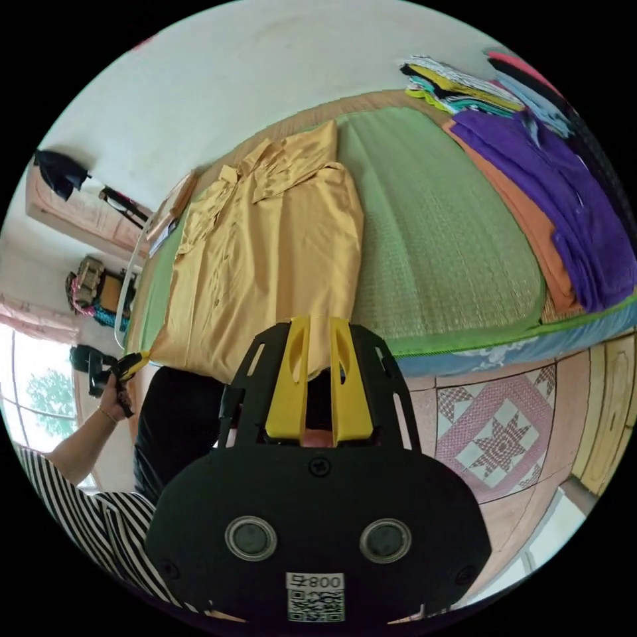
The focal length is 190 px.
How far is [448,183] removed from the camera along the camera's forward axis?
0.791 feet

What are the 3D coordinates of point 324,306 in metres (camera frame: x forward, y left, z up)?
(0.285, -0.006, 0.026)

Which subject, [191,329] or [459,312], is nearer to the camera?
[459,312]

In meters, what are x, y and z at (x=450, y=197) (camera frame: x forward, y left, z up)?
(0.236, -0.232, 0.225)

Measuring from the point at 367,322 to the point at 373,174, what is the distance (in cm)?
31.8

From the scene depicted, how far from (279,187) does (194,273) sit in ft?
1.189

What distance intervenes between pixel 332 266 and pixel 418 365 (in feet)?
0.666

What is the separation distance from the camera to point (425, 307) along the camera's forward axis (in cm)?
22.2

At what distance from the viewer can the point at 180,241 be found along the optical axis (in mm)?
647

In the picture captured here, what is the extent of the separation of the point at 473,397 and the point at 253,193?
1.116 m

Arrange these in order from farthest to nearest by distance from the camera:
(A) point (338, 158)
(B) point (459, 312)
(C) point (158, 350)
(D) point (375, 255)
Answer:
(C) point (158, 350) → (A) point (338, 158) → (D) point (375, 255) → (B) point (459, 312)

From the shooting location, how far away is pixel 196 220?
591 mm

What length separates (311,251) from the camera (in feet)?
1.060

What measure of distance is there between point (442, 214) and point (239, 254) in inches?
17.18

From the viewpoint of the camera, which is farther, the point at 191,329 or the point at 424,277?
the point at 191,329

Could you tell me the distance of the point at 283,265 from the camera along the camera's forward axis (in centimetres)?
33.7

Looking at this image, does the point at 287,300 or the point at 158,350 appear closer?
the point at 287,300

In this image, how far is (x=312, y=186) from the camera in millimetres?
368

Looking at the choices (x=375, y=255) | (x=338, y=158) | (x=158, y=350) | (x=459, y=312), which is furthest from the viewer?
(x=158, y=350)

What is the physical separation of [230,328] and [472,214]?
0.499m

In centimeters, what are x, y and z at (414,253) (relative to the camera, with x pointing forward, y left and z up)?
(24.4, -13.9, 10.4)

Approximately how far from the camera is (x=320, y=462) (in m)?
0.047

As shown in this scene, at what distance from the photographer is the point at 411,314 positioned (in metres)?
0.228
